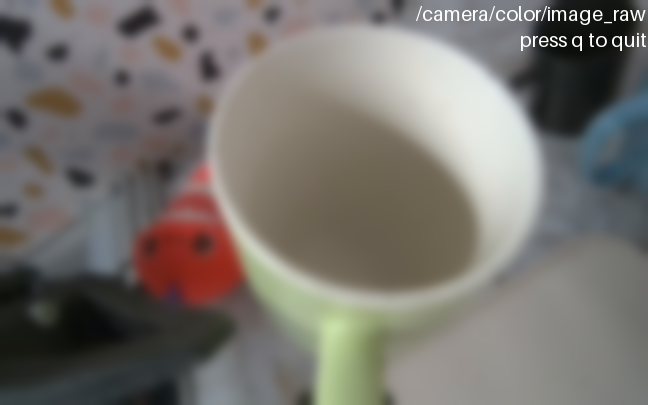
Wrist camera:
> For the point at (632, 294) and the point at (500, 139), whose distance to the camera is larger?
That would be the point at (632, 294).
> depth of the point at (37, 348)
5 in or so.
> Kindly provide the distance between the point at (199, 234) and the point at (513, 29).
roughly 18 in
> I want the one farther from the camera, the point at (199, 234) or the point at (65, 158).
The point at (65, 158) is more distant.
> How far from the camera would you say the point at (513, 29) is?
Roughly 18 in from the viewpoint.
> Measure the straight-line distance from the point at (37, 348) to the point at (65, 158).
Estimated: 24 in.
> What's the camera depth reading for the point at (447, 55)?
The depth is 4 in.
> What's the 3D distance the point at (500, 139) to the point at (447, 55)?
Approximately 1 in.
